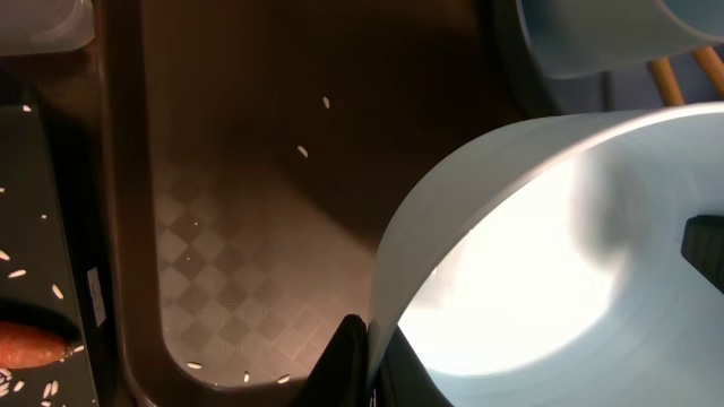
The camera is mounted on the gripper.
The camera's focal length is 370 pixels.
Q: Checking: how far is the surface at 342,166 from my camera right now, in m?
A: ~0.187 metres.
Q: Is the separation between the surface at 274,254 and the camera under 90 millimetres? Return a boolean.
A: False
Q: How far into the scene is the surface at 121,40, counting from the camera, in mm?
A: ~159 millimetres.
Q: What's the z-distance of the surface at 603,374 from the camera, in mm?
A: ~126 millimetres.
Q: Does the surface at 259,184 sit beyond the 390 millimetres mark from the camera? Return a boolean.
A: False
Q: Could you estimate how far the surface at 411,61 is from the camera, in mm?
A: ~193 millimetres.
